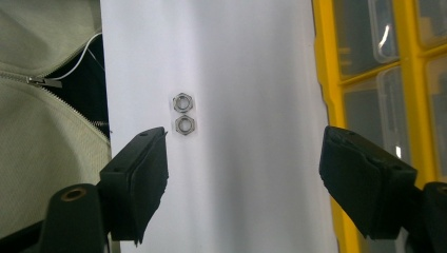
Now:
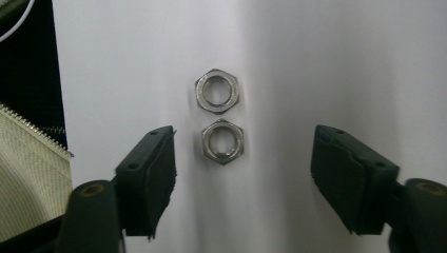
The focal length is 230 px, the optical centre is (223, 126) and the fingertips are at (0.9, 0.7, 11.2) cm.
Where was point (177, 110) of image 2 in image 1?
[164, 110]
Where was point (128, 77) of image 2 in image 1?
[141, 95]
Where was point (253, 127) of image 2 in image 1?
[199, 118]
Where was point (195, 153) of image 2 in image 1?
[172, 131]
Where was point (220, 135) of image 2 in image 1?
[183, 121]
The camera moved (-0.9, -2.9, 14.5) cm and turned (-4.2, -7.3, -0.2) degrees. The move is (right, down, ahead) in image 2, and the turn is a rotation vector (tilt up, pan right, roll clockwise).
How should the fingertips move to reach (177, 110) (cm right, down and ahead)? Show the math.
In image 1: (164, 110)
Lens distortion: small
Corrected for the turn = (164, 110) rotated by (4.2, 7.3, 0.2) degrees = (194, 93)
Shift in x = 194 - 177 = 17 px
Pixels from centre = 194 - 223 = -29 px
Depth = (focal length × move right - pixels from centre × move ahead) / shift = (230 × (-0.9) - (-29) × 14.5) / 17 = (-207 - (-420.5)) / 17 = 213.5 / 17 = 12.6 cm
Right of the camera = (x - centre x) × depth / focal length = (177 - 223) × 12.6 / 230 = -2.5 cm
Down from the camera = (y - centre y) × depth / focal length = (110 - 126) × 12.6 / 230 = -0.9 cm
From the fingertips = (right, down, depth) - fingertips = (-2.5, -0.9, 12.6) - (0.9, 0.7, 11.2) = (-3.4, -1.6, 1.4) cm
Is that point where the fingertips would close? no
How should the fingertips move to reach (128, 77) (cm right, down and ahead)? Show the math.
In image 1: (141, 95)
Lens distortion: small
Corrected for the turn = (141, 95) rotated by (4.2, 7.3, 0.2) degrees = (172, 79)
Shift in x = 172 - 128 = 44 px
Pixels from centre = 172 - 223 = -51 px
Depth = (focal length × move right - pixels from centre × move ahead) / shift = (230 × (-0.9) - (-51) × 14.5) / 44 = (-207 - (-739.5)) / 44 = 532.5 / 44 = 12.1 cm
Right of the camera = (x - centre x) × depth / focal length = (128 - 223) × 12.1 / 230 = -5.0 cm
Down from the camera = (y - centre y) × depth / focal length = (77 - 126) × 12.1 / 230 = -2.6 cm
From the fingertips = (right, down, depth) - fingertips = (-5.0, -2.6, 12.1) - (0.9, 0.7, 11.2) = (-5.9, -3.3, 0.9) cm
Is that point where the fingertips would close? no
